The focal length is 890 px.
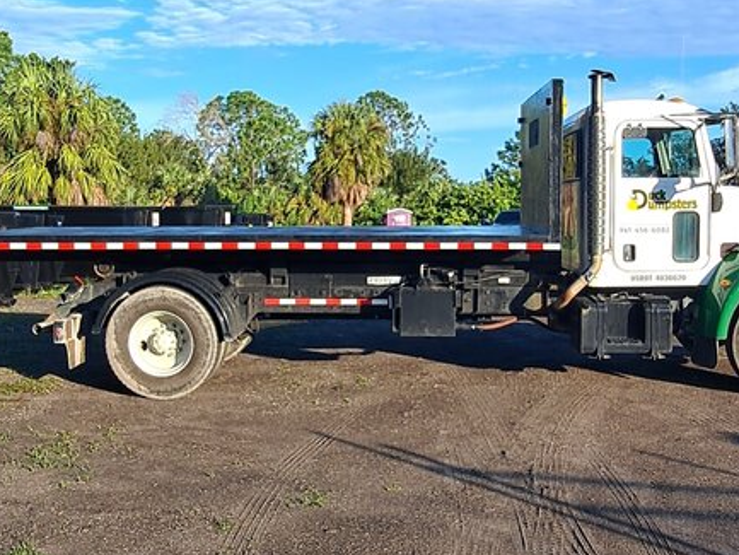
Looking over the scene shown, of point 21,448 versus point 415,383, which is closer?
point 21,448

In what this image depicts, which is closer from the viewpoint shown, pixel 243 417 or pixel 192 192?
pixel 243 417

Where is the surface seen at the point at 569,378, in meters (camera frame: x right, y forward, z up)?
(2.12, 9.49, -1.07)

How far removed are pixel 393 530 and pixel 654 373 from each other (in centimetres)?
546

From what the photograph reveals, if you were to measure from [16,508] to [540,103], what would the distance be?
6464mm

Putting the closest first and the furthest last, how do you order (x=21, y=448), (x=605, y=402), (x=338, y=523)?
(x=338, y=523) < (x=21, y=448) < (x=605, y=402)

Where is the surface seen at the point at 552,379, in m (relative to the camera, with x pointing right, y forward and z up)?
(1.92, 9.42, -1.08)

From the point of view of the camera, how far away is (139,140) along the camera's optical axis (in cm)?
5279

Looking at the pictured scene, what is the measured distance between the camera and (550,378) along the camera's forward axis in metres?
9.50

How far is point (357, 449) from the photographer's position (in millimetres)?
6826

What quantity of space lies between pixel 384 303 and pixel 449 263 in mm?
781

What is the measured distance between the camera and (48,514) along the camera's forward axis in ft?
17.8

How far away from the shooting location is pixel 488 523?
5.31 m

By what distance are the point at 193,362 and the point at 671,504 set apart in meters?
4.76

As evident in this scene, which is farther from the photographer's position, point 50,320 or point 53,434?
point 50,320

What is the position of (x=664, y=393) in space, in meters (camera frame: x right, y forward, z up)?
(2.89, 8.78, -1.14)

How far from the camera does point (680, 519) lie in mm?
5344

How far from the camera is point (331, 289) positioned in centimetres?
928

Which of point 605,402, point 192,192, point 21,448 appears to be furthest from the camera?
point 192,192

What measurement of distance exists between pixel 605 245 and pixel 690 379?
74.9 inches

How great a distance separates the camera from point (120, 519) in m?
5.34

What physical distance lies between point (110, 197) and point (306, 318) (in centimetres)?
1767

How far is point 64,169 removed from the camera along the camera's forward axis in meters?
24.4
